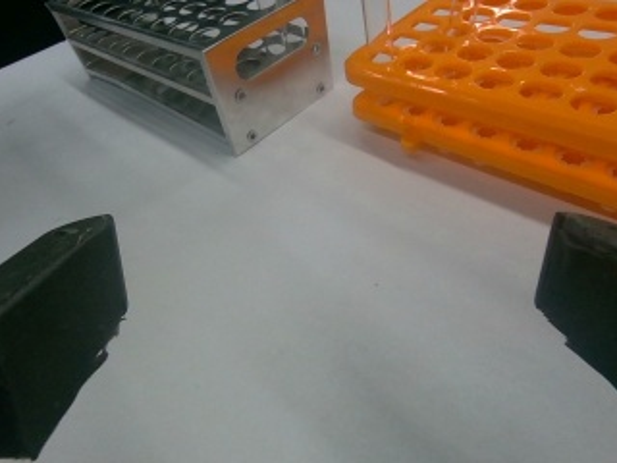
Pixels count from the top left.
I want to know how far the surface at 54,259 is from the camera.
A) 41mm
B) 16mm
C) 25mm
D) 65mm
D
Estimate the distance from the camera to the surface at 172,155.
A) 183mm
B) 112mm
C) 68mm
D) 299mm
D
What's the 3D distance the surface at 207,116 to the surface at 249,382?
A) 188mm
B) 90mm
A
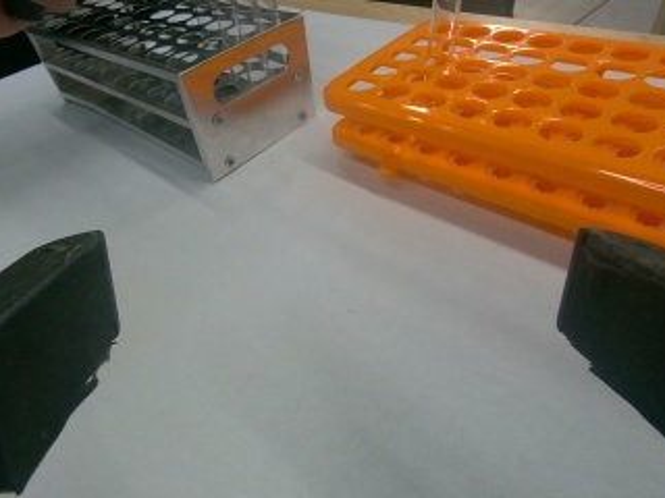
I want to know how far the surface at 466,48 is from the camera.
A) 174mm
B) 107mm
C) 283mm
C
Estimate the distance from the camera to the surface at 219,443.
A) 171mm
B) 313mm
A
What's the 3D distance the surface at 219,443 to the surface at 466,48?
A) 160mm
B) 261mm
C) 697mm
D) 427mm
B
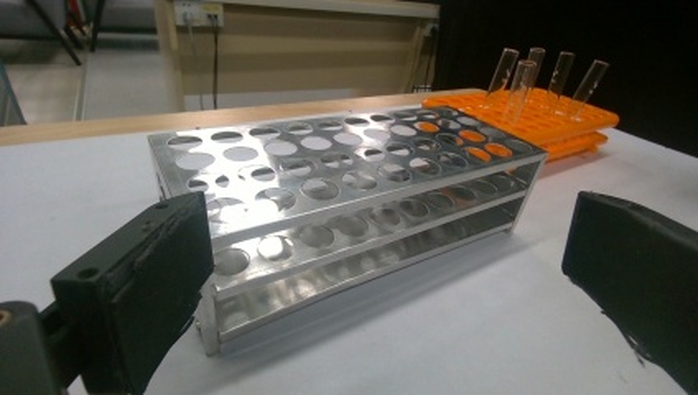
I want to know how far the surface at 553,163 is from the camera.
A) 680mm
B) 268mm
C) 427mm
C
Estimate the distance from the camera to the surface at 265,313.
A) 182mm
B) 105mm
A
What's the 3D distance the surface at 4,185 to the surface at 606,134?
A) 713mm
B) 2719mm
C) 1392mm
A
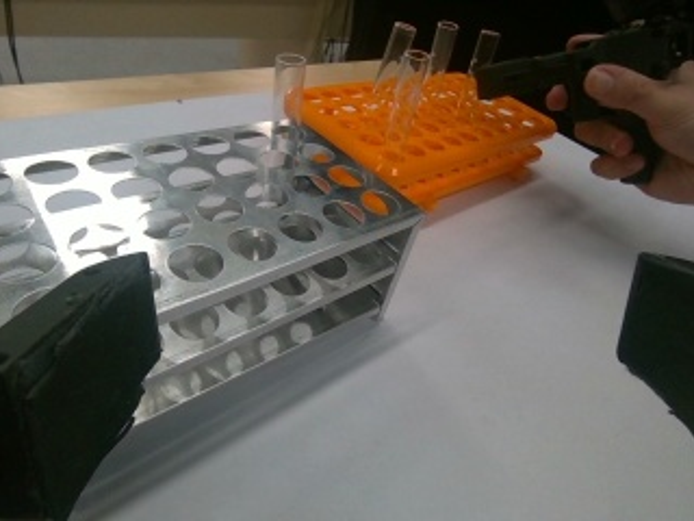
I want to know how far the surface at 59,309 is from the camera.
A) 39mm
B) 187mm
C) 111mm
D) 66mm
D
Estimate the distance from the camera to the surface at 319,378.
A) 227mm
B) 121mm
A
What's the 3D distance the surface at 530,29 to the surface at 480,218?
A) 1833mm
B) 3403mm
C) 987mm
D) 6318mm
C
